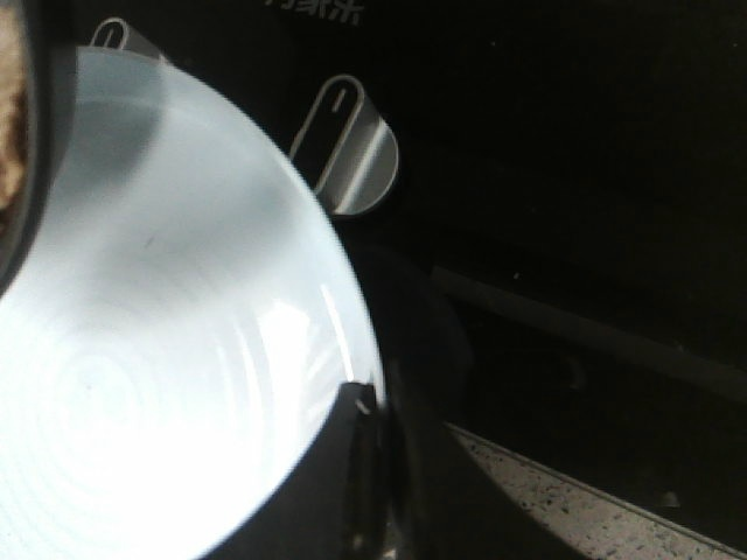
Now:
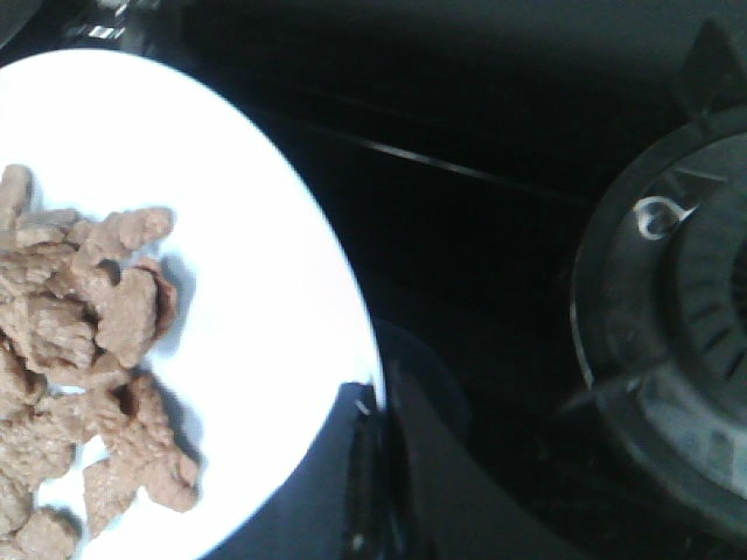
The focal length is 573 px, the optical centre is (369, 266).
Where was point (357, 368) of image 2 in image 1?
moved
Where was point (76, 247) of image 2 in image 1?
out of view
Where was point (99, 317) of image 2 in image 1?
out of view
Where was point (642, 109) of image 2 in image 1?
out of view
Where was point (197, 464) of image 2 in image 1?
out of view
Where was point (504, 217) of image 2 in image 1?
out of view
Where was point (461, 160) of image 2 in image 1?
out of view
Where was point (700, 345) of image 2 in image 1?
out of view
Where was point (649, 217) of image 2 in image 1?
out of view
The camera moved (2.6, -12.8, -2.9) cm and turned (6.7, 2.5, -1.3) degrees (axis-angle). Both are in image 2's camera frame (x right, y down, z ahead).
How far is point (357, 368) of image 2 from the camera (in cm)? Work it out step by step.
In image 1: it moved, so can't triangulate
Depth ~ 12.2 cm
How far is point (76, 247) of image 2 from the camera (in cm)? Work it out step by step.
In image 1: out of view, so can't triangulate
Depth ~ 15.4 cm
